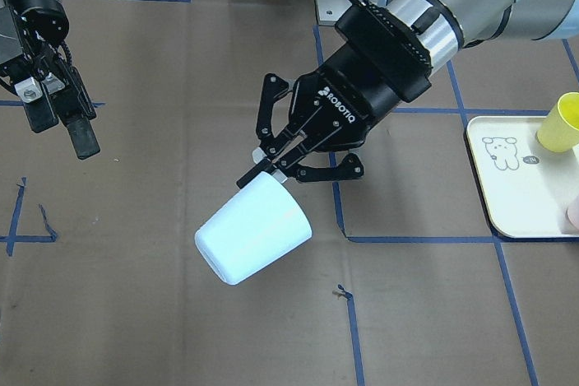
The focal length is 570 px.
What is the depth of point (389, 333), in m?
0.80
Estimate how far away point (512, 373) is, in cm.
77.7
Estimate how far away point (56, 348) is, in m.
0.77
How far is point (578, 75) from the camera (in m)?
1.04
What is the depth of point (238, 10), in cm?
108.7
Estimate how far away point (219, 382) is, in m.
0.76
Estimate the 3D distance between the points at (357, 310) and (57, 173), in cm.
49.9
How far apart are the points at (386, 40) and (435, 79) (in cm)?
64.5
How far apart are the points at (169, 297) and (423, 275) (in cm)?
37.1
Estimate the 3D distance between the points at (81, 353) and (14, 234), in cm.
20.4
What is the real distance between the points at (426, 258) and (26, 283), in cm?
58.4
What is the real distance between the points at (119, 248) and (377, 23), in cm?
53.8
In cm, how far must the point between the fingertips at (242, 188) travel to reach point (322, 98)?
10.9
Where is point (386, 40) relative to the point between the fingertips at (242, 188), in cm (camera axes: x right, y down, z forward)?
10.9, -11.8, -8.4
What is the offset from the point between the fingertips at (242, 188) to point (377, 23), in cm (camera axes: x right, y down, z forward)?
10.3, -13.2, -8.3
